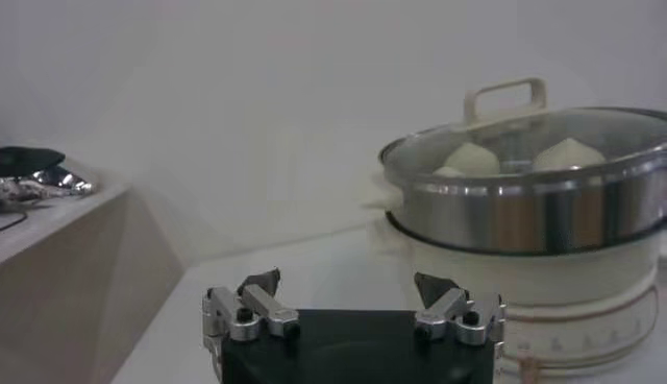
point (577, 176) vs point (366, 242) nearer: point (577, 176)
point (366, 242) to point (429, 127) dist: 10.3 in
point (132, 26) distance to camera: 23.4 in
